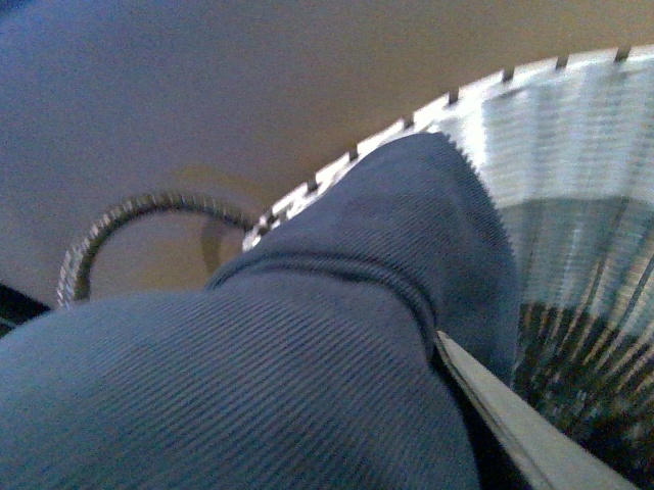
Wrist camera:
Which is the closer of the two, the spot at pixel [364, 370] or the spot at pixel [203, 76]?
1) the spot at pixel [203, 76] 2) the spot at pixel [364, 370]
2)
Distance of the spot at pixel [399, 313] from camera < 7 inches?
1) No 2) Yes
2)
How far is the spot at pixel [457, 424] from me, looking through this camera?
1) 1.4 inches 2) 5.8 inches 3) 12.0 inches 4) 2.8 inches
4)
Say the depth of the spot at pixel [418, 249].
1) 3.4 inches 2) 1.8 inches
1)
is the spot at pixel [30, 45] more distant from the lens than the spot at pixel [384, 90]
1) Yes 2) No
2)
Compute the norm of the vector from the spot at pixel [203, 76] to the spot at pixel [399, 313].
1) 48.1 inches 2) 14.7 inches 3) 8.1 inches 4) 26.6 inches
3)
